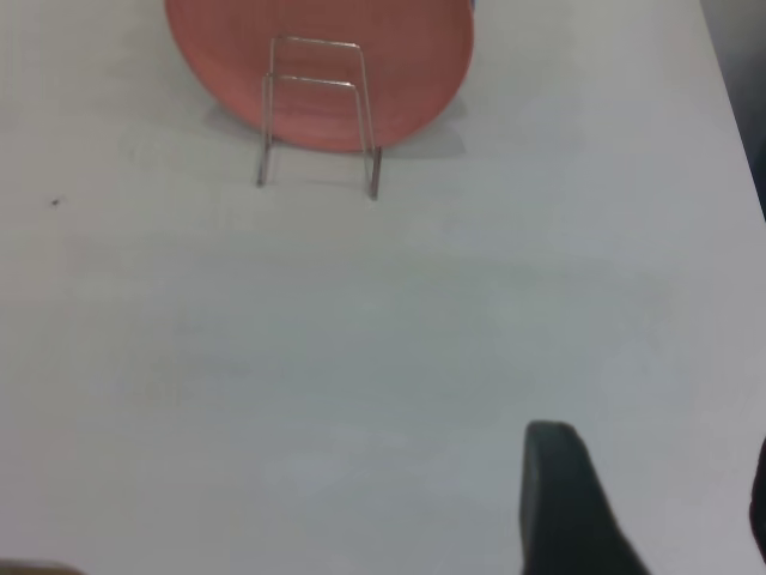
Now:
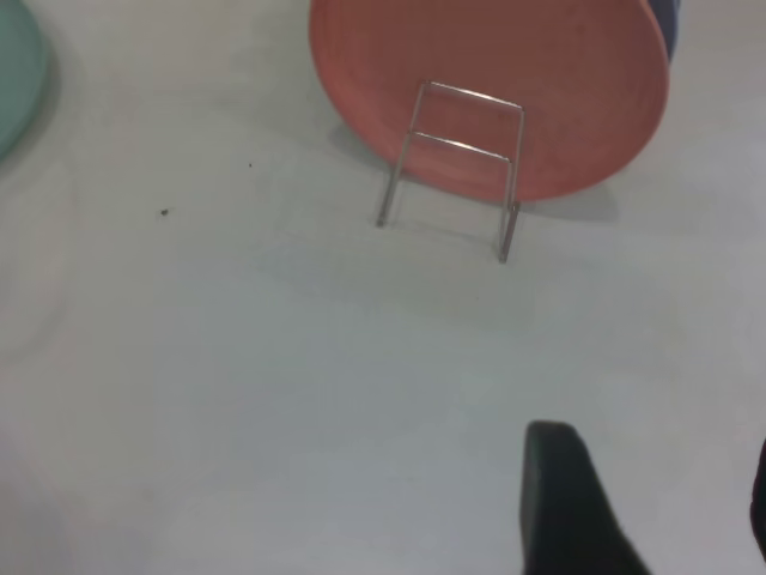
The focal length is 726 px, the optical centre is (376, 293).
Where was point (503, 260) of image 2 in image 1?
[373, 197]
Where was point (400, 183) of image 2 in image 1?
[273, 149]
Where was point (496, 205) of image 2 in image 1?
[360, 154]
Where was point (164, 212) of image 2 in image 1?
[55, 202]
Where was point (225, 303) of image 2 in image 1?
[125, 269]
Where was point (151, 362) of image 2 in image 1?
[59, 330]
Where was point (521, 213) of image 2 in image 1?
[383, 159]
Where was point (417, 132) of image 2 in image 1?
[279, 99]
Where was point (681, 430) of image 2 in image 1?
[545, 307]
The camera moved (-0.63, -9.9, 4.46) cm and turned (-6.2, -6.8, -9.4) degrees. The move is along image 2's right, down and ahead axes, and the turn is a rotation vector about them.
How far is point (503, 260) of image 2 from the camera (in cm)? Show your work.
Match in image 1: (373, 197)
Lens distortion: small
With the camera's turn undone = (373, 197) rotated by (6.2, 6.8, 9.4) degrees = (483, 123)
Disparity in y = 123 - 260 = -137 px
Pixels from centre = 123 - 293 = -170 px
Depth = (focal length * move down - pixels from centre * move ahead) / disparity = (726 * (-9.9) - (-170) * 4.46) / (-137) = (-7187.4 - (-758.2)) / (-137) = -6429.2 / (-137) = 46.9 cm
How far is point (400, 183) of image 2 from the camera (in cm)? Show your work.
Match in image 1: (273, 149)
Lens distortion: small
With the camera's turn undone = (273, 149) rotated by (6.2, 6.8, 9.4) degrees = (390, 59)
Disparity in y = 59 - 183 = -124 px
Pixels from centre = 59 - 293 = -234 px
Depth = (focal length * move down - pixels from centre * move ahead) / disparity = (726 * (-9.9) - (-234) * 4.46) / (-124) = (-7187.4 - (-1043.64)) / (-124) = -6143.76 / (-124) = 49.5 cm
